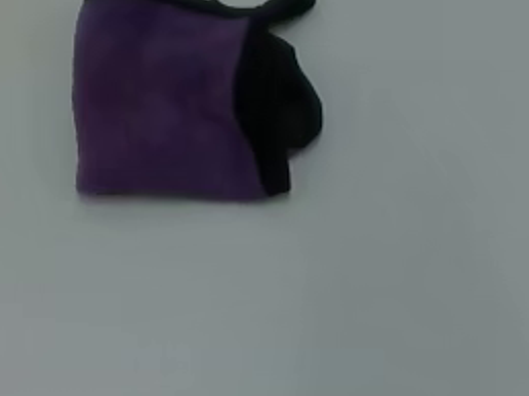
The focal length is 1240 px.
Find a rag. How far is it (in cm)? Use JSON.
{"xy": [193, 93], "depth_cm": 56.9}
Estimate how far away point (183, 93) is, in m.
0.569
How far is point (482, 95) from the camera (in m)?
0.594
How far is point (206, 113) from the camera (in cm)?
56.3
